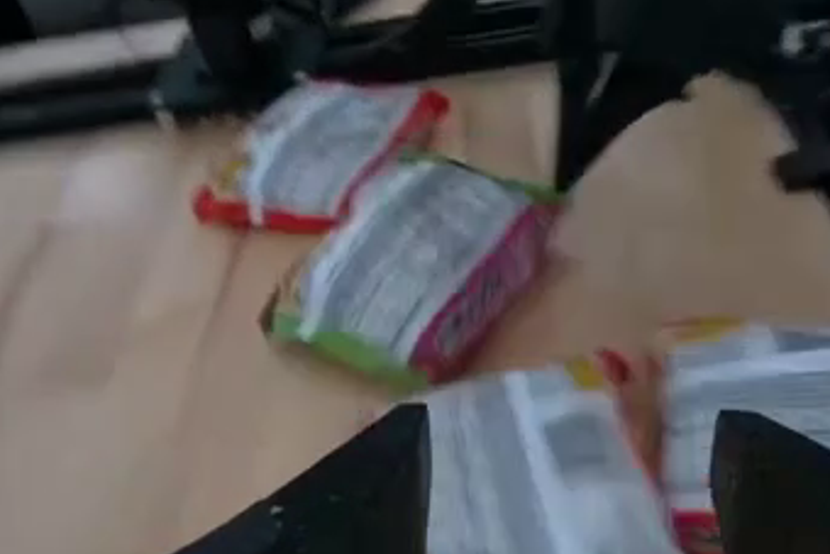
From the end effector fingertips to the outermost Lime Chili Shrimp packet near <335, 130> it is 42.4 cm.
